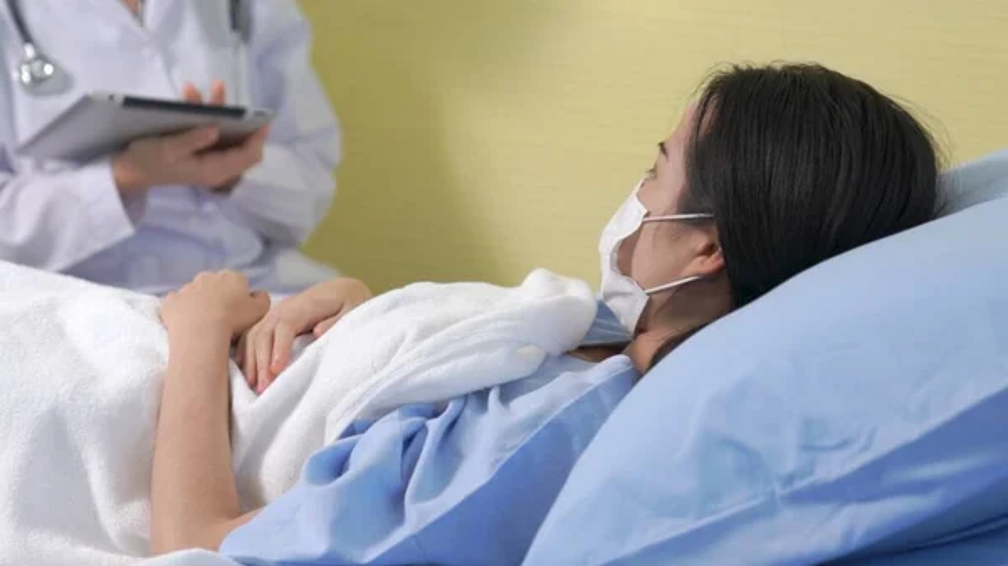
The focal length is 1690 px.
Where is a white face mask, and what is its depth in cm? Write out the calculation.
Pixel: (610, 256)
Edges: (620, 323), (642, 182)
Apparent size = √((642 - 620)² + (323 - 182)²) = 143 px
Actual size ≈ 13.0 cm
Distance from the camera = focal length · actual size / apparent size = 1690 · 13.0 / 143 = 153.6 cm
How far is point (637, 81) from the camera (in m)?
2.097
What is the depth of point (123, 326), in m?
1.528
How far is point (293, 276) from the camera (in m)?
2.002
